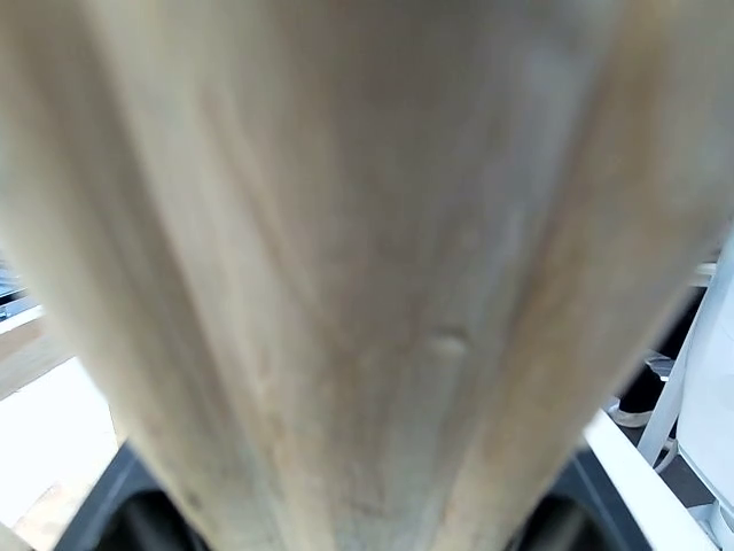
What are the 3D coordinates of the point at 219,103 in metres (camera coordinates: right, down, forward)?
(-0.018, -0.023, 0.042)

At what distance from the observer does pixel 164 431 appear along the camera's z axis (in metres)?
0.05

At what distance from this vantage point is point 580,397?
5.1 centimetres

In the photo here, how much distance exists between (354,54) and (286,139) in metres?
0.01

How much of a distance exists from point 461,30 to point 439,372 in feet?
0.13

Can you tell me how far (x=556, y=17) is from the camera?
0.04m

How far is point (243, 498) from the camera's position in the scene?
54 millimetres

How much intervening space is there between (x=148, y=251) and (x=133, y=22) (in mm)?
25

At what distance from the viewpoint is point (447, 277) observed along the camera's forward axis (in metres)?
0.04

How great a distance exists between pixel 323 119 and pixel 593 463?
0.212 ft

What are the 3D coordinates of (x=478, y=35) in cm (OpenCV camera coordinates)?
(1.2, -2.9, 3.9)

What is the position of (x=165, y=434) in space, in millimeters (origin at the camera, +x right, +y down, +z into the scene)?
(-30, 20, 53)

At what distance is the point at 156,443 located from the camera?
0.175 feet

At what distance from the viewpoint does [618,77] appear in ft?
0.14

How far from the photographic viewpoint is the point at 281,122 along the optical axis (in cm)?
4.2

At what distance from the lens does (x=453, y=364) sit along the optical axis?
0.154 ft

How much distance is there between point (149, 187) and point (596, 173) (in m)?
0.06
